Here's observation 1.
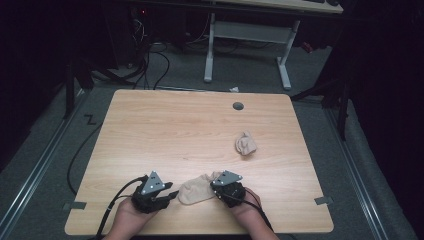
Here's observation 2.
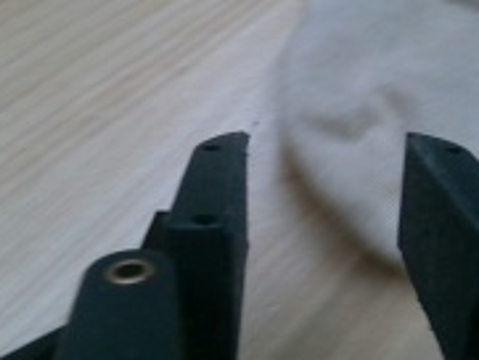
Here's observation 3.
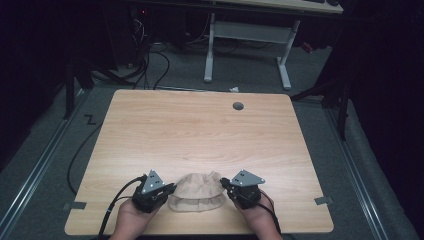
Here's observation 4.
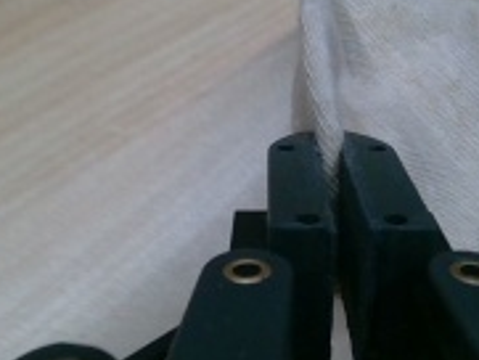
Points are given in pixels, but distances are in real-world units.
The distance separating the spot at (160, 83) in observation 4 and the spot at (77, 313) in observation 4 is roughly 7.6 centimeters.
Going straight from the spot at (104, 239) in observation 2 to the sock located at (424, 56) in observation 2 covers 10.7 centimeters.
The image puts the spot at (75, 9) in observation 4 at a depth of 20.3 centimeters.
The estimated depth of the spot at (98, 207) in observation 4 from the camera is 16.4 centimeters.
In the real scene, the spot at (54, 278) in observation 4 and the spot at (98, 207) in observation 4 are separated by 2.3 centimeters, point to point.
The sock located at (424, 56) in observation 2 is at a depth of 17.0 centimeters.
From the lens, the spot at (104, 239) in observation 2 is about 14.8 centimeters away.
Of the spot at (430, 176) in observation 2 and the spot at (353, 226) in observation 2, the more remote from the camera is the spot at (353, 226) in observation 2.
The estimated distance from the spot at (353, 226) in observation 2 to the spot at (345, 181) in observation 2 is 1.2 centimeters.
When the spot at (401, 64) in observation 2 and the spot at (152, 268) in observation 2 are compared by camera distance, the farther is the spot at (401, 64) in observation 2.
